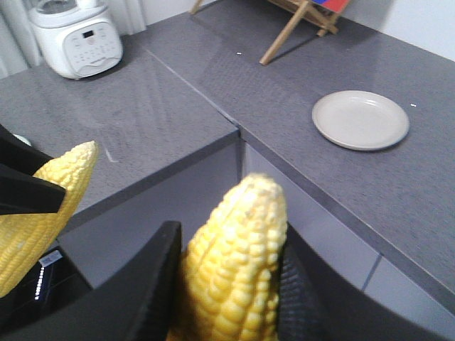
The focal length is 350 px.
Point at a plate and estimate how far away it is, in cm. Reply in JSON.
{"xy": [357, 120], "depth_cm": 80.0}
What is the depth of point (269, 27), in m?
1.16
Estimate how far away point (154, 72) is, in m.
1.02
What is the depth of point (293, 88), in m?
0.91
